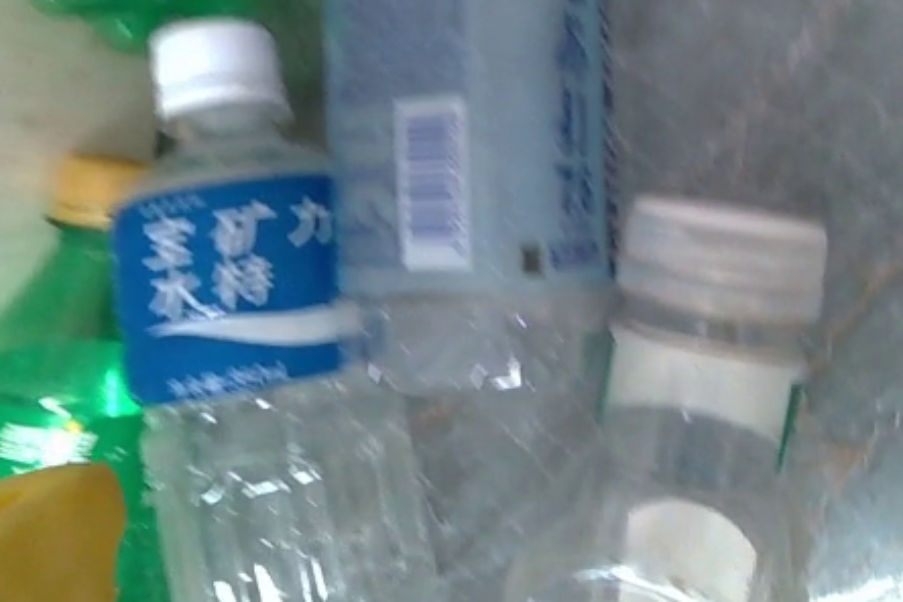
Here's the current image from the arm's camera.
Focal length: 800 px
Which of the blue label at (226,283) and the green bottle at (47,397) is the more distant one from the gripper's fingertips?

green bottle

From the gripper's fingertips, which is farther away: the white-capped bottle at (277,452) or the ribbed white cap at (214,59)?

ribbed white cap

